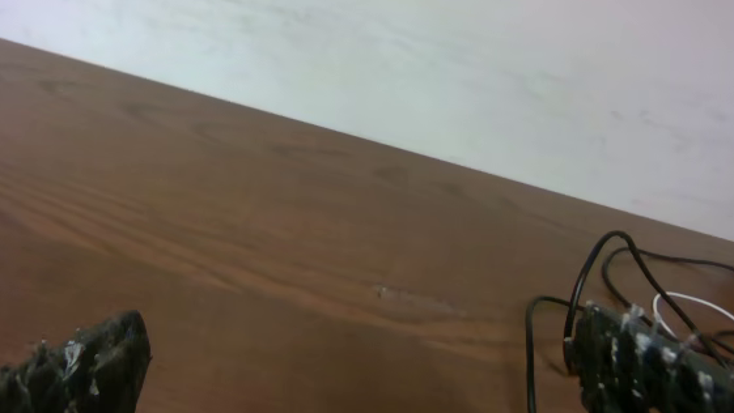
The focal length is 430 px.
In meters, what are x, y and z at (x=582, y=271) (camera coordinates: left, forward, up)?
(-0.234, 0.468, -0.070)

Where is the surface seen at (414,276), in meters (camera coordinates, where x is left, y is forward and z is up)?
(-0.042, 0.391, -0.064)

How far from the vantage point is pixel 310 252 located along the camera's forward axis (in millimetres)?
381

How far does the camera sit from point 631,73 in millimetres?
545

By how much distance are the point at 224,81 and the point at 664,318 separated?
0.607m

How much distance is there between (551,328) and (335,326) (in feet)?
0.642

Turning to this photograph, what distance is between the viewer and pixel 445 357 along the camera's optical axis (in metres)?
0.322

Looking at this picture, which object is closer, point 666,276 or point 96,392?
point 96,392

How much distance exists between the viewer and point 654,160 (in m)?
0.596

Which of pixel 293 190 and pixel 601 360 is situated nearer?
pixel 601 360

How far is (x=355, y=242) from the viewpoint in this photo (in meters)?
0.411

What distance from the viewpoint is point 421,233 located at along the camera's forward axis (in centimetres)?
45.3

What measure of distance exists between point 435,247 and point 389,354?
0.502 ft

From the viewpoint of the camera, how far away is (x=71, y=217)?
342mm

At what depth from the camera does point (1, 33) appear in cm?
60.1

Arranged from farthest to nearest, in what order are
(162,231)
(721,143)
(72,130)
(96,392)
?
(721,143)
(72,130)
(162,231)
(96,392)

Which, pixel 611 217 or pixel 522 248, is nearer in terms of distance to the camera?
pixel 522 248

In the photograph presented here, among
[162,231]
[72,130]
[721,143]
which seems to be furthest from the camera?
[721,143]

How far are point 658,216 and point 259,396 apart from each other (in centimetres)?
63.2

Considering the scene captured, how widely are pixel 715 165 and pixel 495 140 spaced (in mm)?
298

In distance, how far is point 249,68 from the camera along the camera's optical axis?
0.589 m

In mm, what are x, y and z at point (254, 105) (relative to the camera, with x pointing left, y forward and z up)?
(166, 615, 149)

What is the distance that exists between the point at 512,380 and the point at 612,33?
17.48 inches
